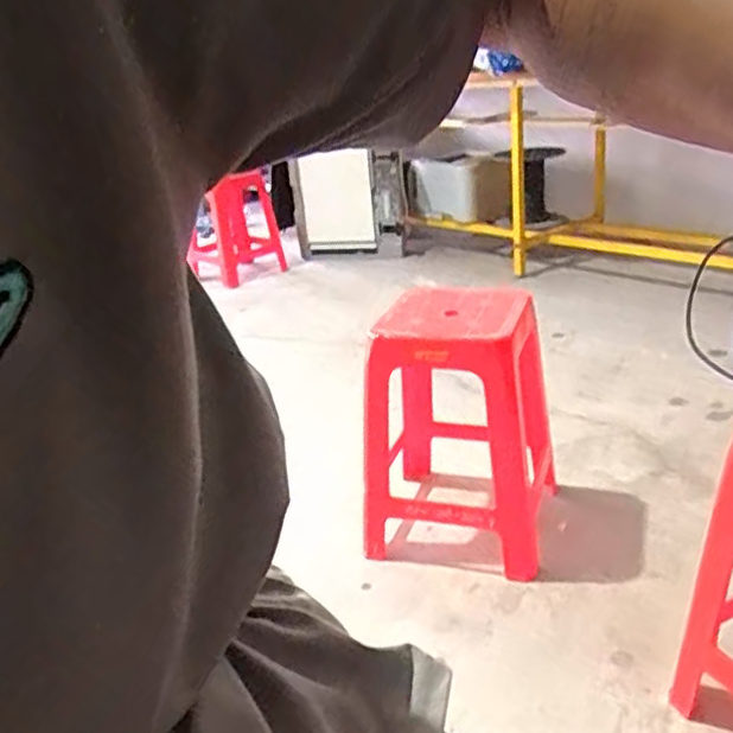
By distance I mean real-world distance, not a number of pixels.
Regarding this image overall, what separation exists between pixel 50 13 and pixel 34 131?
0.029 m

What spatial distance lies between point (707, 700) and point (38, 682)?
113.2 centimetres

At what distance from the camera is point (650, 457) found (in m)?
1.717

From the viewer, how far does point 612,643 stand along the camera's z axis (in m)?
1.217

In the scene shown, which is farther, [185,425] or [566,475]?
[566,475]

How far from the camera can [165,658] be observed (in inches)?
9.62

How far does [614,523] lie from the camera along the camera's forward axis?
59.78 inches

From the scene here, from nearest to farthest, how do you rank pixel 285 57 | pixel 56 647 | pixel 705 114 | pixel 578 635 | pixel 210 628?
pixel 705 114 < pixel 56 647 < pixel 285 57 < pixel 210 628 < pixel 578 635

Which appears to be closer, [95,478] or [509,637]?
[95,478]

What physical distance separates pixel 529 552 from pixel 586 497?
313 mm

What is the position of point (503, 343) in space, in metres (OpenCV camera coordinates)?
(0.222, -0.038, 1.232)

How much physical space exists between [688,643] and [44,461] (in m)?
1.051

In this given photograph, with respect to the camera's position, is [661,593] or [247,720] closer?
[247,720]

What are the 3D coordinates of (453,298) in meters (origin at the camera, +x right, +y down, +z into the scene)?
(0.165, -0.129, 1.435)

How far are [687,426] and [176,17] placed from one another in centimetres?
190.2

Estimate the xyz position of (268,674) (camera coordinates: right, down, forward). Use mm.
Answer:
(-43, 134, 331)

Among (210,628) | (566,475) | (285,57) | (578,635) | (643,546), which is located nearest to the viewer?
(285,57)

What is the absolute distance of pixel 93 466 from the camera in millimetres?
226

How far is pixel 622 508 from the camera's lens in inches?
61.35

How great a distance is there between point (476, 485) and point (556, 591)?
41.0cm

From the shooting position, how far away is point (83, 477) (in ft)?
0.734

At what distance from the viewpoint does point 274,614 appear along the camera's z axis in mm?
361

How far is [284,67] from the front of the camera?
0.246 m
